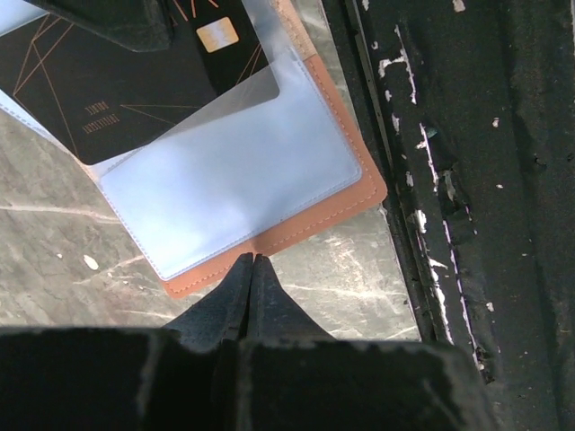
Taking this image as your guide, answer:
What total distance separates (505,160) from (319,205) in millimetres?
69

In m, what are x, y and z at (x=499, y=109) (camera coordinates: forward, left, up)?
(0.138, -0.074, 0.037)

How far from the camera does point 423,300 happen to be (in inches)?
6.71

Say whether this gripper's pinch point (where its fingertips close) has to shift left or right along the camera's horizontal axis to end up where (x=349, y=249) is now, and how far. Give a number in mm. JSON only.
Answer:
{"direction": "right", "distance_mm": 38}

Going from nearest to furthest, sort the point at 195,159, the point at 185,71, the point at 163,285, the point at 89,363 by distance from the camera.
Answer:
the point at 89,363 < the point at 185,71 < the point at 195,159 < the point at 163,285

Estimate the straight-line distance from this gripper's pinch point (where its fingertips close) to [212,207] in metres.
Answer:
0.028

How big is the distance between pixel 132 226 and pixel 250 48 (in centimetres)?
8.7

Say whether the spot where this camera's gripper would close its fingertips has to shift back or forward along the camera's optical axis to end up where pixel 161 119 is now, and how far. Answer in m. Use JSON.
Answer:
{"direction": "back", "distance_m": 0.018}

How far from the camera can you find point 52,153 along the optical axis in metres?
0.158

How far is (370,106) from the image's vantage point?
0.464 feet

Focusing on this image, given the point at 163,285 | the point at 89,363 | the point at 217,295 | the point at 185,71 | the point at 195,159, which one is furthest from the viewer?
the point at 163,285

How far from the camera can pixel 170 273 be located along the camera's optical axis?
165mm

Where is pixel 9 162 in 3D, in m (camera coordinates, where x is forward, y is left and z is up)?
(0.162, 0.120, 0.023)

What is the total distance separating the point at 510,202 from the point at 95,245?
17.5cm

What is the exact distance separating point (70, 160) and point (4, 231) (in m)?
0.054

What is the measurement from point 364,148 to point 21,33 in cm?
11.4

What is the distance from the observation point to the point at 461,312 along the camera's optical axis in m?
0.170

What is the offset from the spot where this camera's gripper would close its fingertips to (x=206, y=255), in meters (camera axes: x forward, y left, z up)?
(0.011, 0.022, 0.002)

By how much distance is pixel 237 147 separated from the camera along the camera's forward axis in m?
0.142

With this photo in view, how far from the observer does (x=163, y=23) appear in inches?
4.11

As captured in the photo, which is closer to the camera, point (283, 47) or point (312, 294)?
point (283, 47)

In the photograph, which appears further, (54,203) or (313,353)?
(54,203)

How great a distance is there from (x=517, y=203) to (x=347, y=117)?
7.4 cm

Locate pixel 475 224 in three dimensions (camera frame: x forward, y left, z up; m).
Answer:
(0.154, -0.074, -0.004)

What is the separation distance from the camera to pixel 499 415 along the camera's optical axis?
0.623 feet

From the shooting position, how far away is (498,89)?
0.135m
